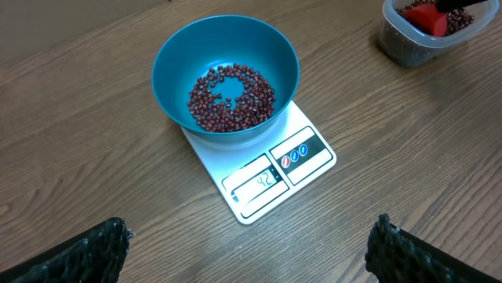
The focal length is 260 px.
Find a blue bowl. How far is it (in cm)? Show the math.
Location: (225, 39)
Endpoints: (172, 36), (279, 114)
Span in the image = √((279 − 172)² + (114 − 36)²) = 132 px
Actual span ≈ 16.3 cm
Distance from the camera = focal length × actual span / span in the image = 260 × 16.3 / 132 = 32.1 cm
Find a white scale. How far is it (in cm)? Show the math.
Location: (260, 168)
Endpoints: (212, 178), (308, 119)
Span in the image = √((308 − 212)² + (178 − 119)²) = 113 px
Actual span ≈ 15.2 cm
Distance from the camera = focal length × actual span / span in the image = 260 × 15.2 / 113 = 35.0 cm
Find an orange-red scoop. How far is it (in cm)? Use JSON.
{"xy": [427, 20], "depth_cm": 35.9}
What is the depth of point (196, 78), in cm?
35.5
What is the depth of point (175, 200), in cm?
33.2
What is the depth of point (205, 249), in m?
0.31
